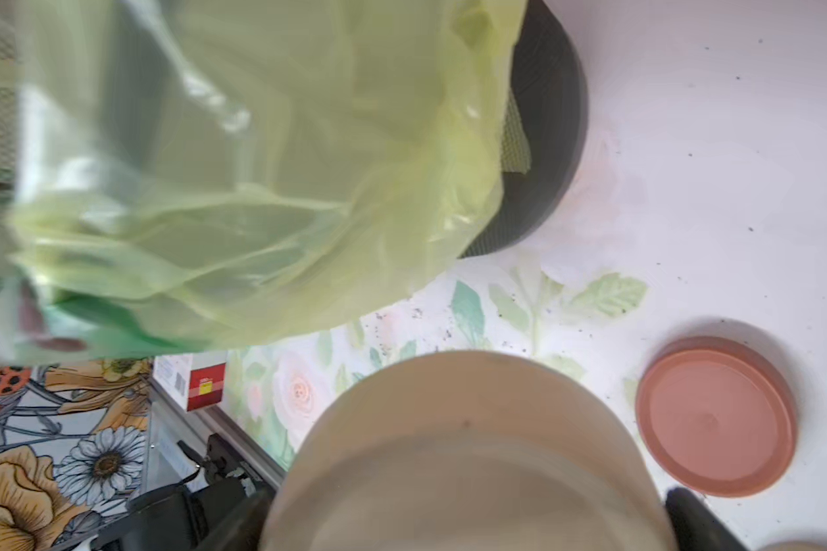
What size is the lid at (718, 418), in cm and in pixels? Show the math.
Actual span ≈ 8.4 cm
Edges: (659, 463), (779, 374)
Span in the image = sqrt((779 - 659)^2 + (463 - 374)^2) = 149 px
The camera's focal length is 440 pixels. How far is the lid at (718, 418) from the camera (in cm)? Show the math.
Depth = focal length * actual span / span in the image = 440 * 8.4 / 149 = 24.8 cm
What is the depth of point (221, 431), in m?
0.586
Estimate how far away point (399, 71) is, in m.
0.115
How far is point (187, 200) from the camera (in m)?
0.092
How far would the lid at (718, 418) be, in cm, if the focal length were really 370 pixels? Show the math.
Depth = focal length * actual span / span in the image = 370 * 8.4 / 149 = 20.9 cm
